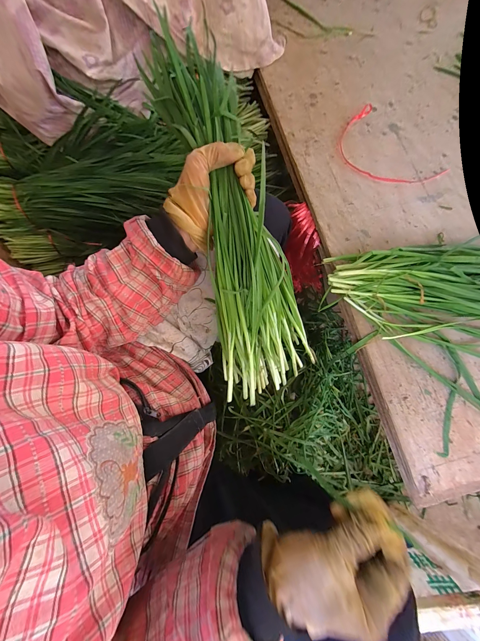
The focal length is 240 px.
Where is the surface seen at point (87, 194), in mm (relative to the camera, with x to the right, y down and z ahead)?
(-315, -260, 501)

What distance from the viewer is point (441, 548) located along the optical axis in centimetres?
44.9

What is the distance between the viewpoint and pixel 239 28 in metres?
0.438

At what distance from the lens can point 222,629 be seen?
0.182m

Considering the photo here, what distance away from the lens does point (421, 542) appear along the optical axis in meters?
0.480

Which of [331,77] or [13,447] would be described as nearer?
[13,447]

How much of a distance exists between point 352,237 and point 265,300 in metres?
0.223

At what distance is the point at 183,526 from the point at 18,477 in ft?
0.801

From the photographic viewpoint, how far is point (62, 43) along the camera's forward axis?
14.97 inches

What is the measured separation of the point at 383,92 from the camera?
0.473 meters

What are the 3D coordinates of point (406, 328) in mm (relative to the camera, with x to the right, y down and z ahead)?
(239, 11, 350)

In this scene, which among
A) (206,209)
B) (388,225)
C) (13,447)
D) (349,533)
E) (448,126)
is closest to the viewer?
(13,447)

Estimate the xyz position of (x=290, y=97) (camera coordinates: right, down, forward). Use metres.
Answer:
(0.098, -0.430, 0.469)

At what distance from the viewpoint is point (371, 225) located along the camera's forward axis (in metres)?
0.401

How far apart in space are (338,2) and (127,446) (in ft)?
3.109

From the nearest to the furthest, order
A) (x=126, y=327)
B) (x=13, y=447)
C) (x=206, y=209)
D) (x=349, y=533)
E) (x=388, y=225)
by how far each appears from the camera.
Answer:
(x=13, y=447) < (x=349, y=533) < (x=206, y=209) < (x=126, y=327) < (x=388, y=225)

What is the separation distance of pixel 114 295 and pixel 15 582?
0.229m

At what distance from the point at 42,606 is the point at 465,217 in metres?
0.655

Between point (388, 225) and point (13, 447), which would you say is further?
point (388, 225)

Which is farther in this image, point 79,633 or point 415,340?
point 415,340

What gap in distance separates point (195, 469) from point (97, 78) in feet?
2.122

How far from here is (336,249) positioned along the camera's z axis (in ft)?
1.287

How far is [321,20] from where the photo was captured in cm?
52.7
